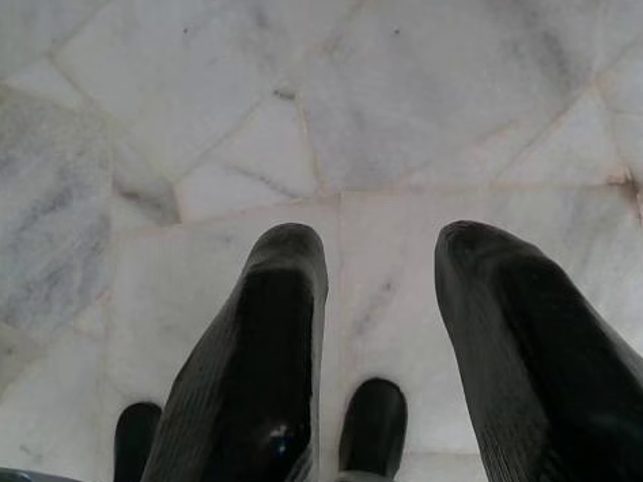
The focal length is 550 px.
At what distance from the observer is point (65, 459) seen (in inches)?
27.77

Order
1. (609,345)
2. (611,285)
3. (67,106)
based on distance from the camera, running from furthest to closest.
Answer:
(67,106) > (611,285) > (609,345)

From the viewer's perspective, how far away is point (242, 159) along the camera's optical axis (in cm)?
75.7

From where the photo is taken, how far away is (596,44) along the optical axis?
0.73 meters

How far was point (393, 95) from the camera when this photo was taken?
0.75m

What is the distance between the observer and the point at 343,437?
0.66m

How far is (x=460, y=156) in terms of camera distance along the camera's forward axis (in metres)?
0.72

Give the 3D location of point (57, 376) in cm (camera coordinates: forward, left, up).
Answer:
(72.9, 35.2, -18.1)

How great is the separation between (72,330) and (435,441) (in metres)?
0.49

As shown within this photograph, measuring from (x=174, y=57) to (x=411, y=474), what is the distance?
2.164 ft

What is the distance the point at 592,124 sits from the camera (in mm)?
713

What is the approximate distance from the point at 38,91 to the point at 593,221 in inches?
32.42

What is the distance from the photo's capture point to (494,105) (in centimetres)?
73.2

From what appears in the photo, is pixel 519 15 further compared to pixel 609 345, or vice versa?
pixel 519 15

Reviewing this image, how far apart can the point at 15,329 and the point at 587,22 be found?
89.9cm

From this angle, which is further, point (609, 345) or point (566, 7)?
point (566, 7)

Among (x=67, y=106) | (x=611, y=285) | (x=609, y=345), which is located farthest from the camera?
(x=67, y=106)

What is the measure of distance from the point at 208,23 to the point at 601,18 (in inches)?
22.24

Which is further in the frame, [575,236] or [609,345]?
[575,236]

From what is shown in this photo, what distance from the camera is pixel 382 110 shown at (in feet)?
2.44

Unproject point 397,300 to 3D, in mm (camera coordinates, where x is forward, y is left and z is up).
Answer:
(693, -95, -75)

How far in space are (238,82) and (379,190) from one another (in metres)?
0.27

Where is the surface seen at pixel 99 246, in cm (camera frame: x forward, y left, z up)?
(75.8, 31.0, -0.8)
